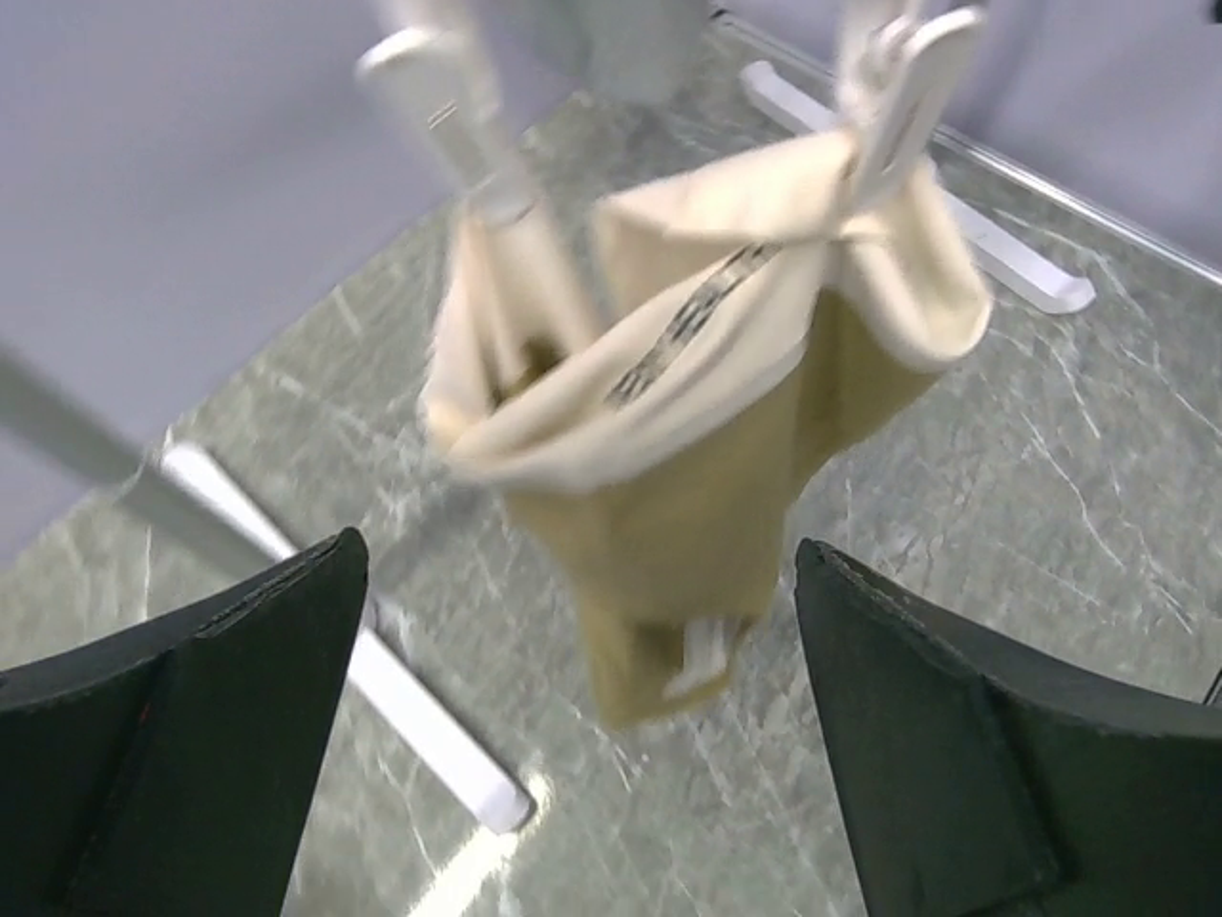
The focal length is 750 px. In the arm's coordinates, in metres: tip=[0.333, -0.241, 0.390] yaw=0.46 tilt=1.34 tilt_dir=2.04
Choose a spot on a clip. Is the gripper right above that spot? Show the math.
Clip: pixel (913, 77)
Where the gripper would land: (609, 703)
Offset right in the image ≈ 0.067 m
Offset up in the image ≈ 0.086 m
Image right, in the arm's axes = (cos(yaw), sin(yaw)) = (cos(0.46), sin(0.46)) = (0.896, 0.444)
Image up, in the arm's axes = (-sin(yaw), cos(yaw)) = (-0.444, 0.896)
Move = offset right × image right + offset up × image up = 0.067 × (0.896, 0.444) + 0.086 × (-0.444, 0.896) = (0.022, 0.107) m
New position = tip + move = (0.333, -0.241) + (0.022, 0.107) = (0.355, -0.134) m
Length of the move = √(0.022² + 0.107²) = 0.109 m
Lined up (within 0.02 m)? 0.109 ≥ 0.02, so no
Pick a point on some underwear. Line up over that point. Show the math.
Underwear: pixel (705, 459)
Where the gripper would land: (609, 703)
Offset right in the image ≈ 0.031 m
Offset up in the image ≈ 0.044 m
Image right, in the arm's axes = (cos(yaw), sin(yaw)) = (cos(0.46), sin(0.46)) = (0.896, 0.444)
Image up, in the arm's axes = (-sin(yaw), cos(yaw)) = (-0.444, 0.896)
Move = offset right × image right + offset up × image up = 0.031 × (0.896, 0.444) + 0.044 × (-0.444, 0.896) = (0.008, 0.053) m
New position = tip + move = (0.333, -0.241) + (0.008, 0.053) = (0.341, -0.188) m
Length of the move = √(0.008² + 0.053²) = 0.054 m
Already lined up (within 0.02 m)? 0.054 ≥ 0.02, so no
